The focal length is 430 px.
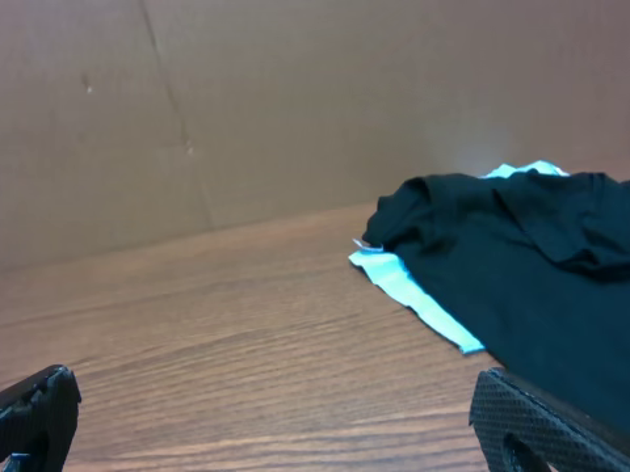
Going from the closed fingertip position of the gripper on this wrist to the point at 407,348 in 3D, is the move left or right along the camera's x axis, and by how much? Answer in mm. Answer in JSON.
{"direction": "right", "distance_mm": 84}

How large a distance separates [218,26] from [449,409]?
476 millimetres

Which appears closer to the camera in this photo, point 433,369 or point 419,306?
point 433,369

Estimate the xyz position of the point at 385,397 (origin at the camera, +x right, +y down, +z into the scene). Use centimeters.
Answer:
(5.1, 11.8, 31.7)

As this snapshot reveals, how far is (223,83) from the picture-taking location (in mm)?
537

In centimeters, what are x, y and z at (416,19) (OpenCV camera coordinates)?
(12.4, -26.7, 53.3)

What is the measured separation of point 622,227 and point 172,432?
0.419m

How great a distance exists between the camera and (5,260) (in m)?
0.612

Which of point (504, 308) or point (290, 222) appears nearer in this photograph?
point (504, 308)

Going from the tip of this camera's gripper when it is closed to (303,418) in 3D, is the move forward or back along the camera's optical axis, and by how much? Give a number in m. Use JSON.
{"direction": "forward", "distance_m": 0.214}

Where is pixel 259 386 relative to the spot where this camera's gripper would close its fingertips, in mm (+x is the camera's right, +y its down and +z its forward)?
(-36, 88, 249)

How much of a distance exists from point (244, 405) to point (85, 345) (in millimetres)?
210

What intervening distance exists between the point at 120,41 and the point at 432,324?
0.479 meters

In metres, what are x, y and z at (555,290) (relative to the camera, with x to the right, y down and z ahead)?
(0.195, 0.044, 0.364)

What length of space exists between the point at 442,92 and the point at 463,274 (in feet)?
0.928

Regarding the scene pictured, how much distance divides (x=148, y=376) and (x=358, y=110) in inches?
16.31

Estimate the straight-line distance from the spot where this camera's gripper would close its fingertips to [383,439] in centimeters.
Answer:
22.3

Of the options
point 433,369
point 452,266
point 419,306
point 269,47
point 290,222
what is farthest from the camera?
point 290,222

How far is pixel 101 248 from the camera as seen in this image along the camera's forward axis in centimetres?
62.1

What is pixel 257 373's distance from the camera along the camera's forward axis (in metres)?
0.356

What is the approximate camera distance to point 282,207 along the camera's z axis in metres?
0.625

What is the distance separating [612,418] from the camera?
0.891 ft

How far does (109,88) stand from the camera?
52.0cm

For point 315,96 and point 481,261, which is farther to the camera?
point 315,96

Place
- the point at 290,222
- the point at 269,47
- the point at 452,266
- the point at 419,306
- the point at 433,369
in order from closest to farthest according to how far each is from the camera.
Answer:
the point at 433,369 → the point at 419,306 → the point at 452,266 → the point at 269,47 → the point at 290,222

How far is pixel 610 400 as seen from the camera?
0.281m

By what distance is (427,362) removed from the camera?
34.2 cm
